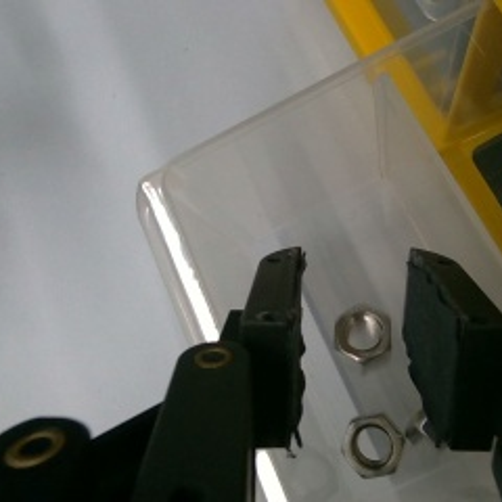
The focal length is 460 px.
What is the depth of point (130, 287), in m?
0.23
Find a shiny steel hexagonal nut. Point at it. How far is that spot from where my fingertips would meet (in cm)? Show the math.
Where the fingertips would meet: pixel (344, 277), depth ≈ 11.2 cm
Shiny steel hexagonal nut: pixel (373, 467), depth ≈ 17.8 cm
Ahead = object depth - fingertip depth = 17.8 - 11.2 = 6.6 cm
Right of the fingertips ≈ 1.7 cm
Down from the fingertips ≈ 7.9 cm
Straight-line distance = √(ahead² + right² + down²) = √(6.6² + 1.7² + 7.9²) = 10.4 cm
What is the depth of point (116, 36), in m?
0.27
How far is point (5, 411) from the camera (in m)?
0.22
